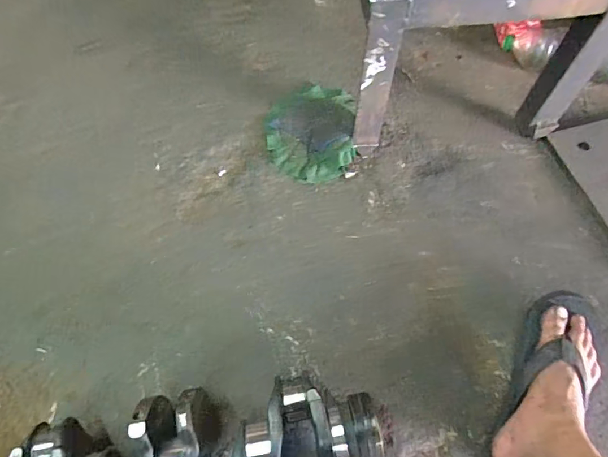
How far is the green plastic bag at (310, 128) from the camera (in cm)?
82.0
